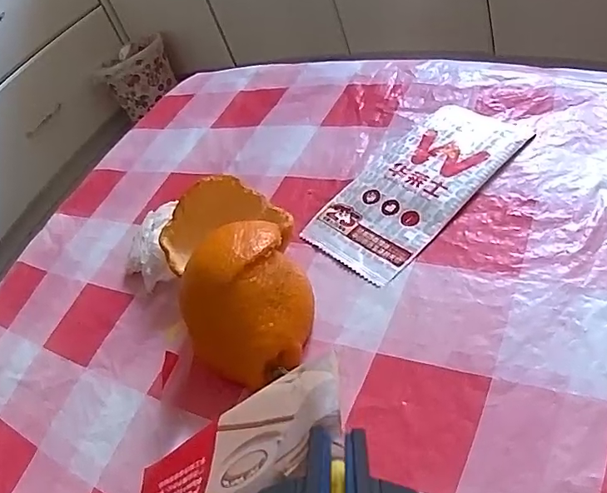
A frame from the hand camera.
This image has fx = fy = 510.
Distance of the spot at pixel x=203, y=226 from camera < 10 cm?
nope

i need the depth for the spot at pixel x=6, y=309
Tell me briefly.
The depth is 35.7 cm.

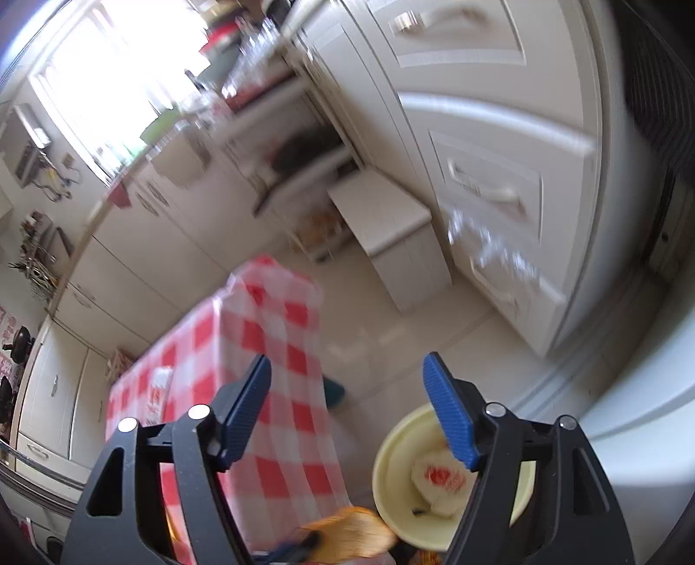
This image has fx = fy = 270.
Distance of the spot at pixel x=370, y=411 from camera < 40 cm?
nope

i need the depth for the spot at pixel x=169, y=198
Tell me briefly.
The depth is 86.9 cm.

